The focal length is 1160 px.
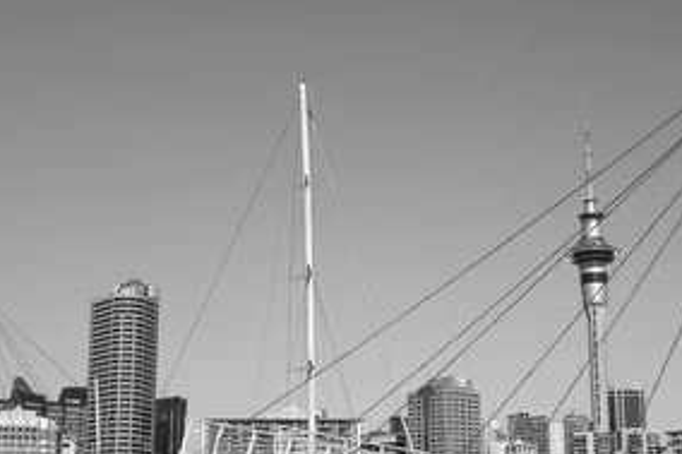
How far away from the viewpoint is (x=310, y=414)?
56166 mm

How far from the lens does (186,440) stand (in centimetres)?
3462

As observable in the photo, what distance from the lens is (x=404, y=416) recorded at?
64.8 m

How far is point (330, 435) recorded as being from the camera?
33.9 metres

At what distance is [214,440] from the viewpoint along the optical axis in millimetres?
34503
